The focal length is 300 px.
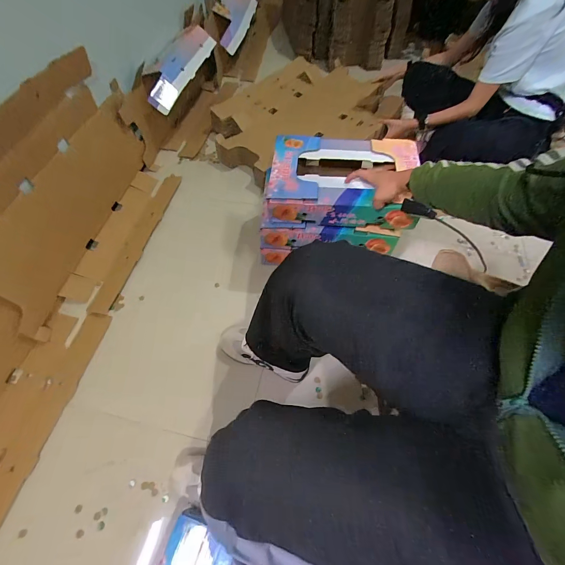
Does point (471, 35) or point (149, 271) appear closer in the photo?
point (149, 271)

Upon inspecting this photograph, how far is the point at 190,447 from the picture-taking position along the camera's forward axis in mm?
756

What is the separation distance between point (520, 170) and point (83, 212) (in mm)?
1168

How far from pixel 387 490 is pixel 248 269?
2.544 ft

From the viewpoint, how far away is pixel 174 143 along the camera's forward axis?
1.38m

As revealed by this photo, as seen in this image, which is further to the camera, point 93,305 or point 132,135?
point 132,135

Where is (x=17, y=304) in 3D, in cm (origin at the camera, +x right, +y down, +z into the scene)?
(-70.1, 5.8, 79.7)

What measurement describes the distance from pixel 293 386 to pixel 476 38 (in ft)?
5.24

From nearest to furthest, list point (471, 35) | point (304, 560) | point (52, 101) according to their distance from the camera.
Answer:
point (304, 560) < point (52, 101) < point (471, 35)

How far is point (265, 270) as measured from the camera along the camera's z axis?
1.01 meters

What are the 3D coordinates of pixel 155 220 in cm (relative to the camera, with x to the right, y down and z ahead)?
(-47.9, -23.3, 113.7)

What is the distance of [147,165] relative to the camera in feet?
4.08

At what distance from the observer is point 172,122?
51.31 inches

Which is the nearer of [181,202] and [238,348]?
[238,348]

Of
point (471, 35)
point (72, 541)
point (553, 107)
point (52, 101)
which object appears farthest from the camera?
point (471, 35)

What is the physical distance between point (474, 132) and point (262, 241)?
1.02 metres

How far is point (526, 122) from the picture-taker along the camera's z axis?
1.18 m

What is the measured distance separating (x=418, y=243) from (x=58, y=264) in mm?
1179

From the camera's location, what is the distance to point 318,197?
30.49 inches

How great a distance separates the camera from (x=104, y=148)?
107.8 cm

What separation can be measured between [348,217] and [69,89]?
0.89m

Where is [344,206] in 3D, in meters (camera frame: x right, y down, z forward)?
(0.161, -0.197, 0.778)

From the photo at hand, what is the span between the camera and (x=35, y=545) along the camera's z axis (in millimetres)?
653
